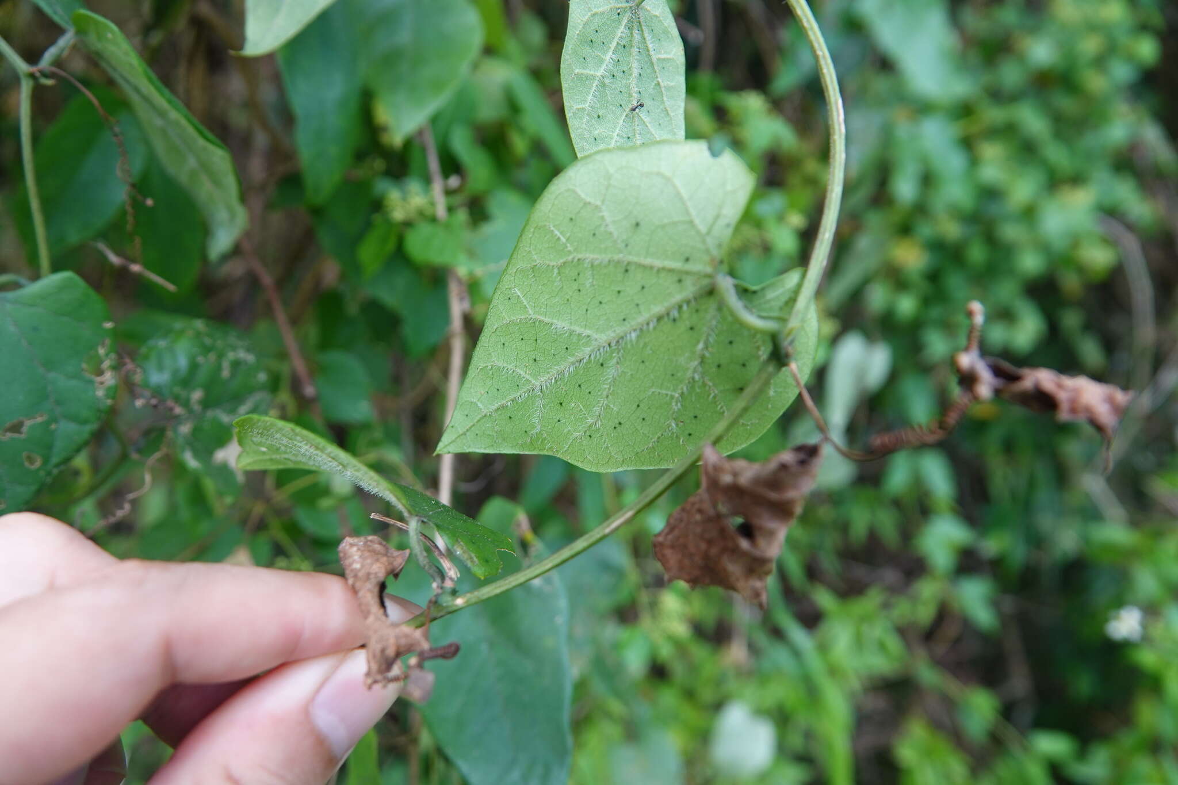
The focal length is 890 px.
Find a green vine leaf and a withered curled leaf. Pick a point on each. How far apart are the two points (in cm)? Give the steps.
Green vine leaf: at (626, 318), depth ≈ 13.0 cm
Withered curled leaf: at (1038, 385), depth ≈ 12.8 cm
Offset across the image ≈ 6.0 cm
Depth offset = 13.0 - 12.8 = 0.2 cm
Distance = sqrt(offset across the image^2 + depth offset^2) = sqrt(6.0^2 + 0.2^2) = 6.0 cm
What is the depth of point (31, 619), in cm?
12.3
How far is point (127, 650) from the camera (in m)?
0.131
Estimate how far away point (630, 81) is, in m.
0.137
